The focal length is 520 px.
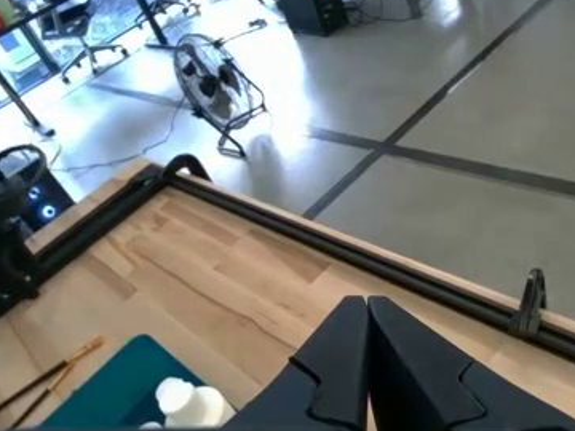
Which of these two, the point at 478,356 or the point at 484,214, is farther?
the point at 484,214

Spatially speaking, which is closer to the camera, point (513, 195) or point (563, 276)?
point (563, 276)

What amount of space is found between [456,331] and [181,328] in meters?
0.352

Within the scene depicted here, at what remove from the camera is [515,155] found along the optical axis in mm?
1998

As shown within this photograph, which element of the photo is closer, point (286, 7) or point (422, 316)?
point (422, 316)

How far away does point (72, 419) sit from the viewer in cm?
56.3

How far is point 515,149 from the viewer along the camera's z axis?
2.032 m

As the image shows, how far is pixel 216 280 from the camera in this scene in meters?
0.732

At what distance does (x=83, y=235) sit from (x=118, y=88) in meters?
3.824

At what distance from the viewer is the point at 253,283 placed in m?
0.696

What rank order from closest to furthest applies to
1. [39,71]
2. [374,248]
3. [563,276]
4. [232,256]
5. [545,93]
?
[374,248] < [232,256] < [563,276] < [545,93] < [39,71]

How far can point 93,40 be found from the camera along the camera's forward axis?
4.994m

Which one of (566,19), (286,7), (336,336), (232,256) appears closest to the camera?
(336,336)

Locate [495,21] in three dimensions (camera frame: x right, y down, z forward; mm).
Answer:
(1197, -1113, 2930)

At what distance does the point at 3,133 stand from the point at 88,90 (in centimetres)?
77.7

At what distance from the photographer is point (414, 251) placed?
1.806 meters

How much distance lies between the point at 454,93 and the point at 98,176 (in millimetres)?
2134

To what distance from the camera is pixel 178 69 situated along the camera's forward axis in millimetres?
2762

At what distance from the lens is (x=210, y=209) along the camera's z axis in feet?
2.886

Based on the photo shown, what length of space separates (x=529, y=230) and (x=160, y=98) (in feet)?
9.681

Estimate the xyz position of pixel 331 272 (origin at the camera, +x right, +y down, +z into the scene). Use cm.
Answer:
(5.6, 7.2, 65.5)

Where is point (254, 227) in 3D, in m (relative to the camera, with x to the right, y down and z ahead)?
(-0.048, 0.019, 0.791)

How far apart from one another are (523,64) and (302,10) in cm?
172.2
